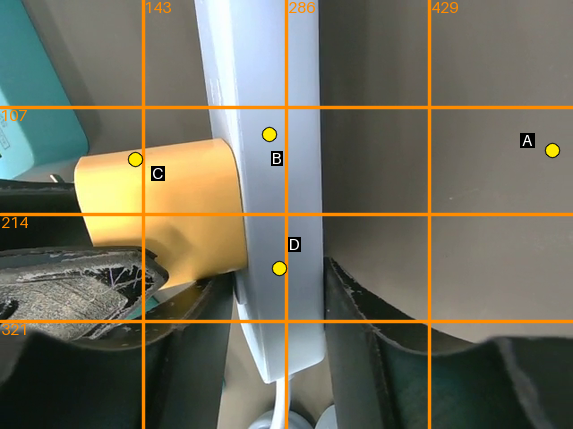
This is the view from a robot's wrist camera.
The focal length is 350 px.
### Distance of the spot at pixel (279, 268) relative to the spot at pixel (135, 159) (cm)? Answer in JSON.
{"value_cm": 5.4}

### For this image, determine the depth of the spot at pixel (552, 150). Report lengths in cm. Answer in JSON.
{"value_cm": 10.6}

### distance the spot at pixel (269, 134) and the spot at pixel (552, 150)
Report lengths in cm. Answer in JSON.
{"value_cm": 8.6}

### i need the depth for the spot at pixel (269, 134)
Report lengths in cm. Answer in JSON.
{"value_cm": 9.6}

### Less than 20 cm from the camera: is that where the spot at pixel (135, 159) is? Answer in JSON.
{"value": true}

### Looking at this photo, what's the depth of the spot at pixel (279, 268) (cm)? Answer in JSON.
{"value_cm": 11.3}

